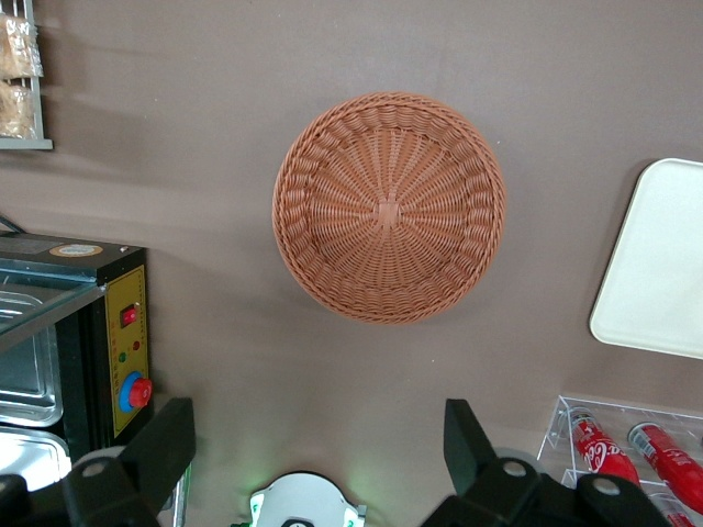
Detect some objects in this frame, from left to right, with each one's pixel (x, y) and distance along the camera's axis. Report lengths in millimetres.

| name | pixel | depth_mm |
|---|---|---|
| metal tray | [30, 380] | 574 |
| metal tray | [42, 458] | 606 |
| black yellow toy oven | [75, 381] | 539 |
| round wicker basket | [388, 208] | 579 |
| red soda bottle | [601, 453] | 563 |
| white tray | [650, 298] | 595 |
| red soda bottle | [681, 473] | 566 |

